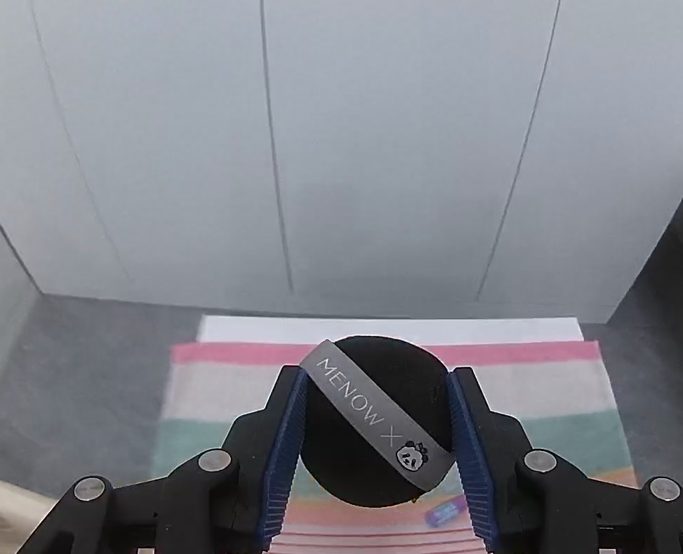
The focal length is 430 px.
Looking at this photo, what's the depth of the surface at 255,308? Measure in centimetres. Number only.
110.8
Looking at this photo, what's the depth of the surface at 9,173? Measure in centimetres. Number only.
80.9
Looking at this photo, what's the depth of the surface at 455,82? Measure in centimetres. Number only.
62.5
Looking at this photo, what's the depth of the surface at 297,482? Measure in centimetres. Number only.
41.7
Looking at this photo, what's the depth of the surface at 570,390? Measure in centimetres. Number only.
47.9
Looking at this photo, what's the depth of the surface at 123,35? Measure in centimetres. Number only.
58.3
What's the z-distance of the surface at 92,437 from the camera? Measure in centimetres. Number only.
86.2
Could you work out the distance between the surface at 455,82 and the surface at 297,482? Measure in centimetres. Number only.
61.1
